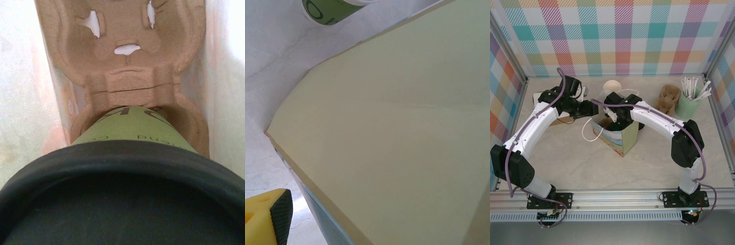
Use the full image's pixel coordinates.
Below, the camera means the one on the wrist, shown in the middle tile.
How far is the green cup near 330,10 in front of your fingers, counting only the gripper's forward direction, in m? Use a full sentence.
In the pointing direction, the distance still to close between the jaws and the green cup near 330,10 is 0.204 m.
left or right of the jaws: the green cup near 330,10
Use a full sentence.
To bring the tool in line with the green cup near 330,10, nudge it left.
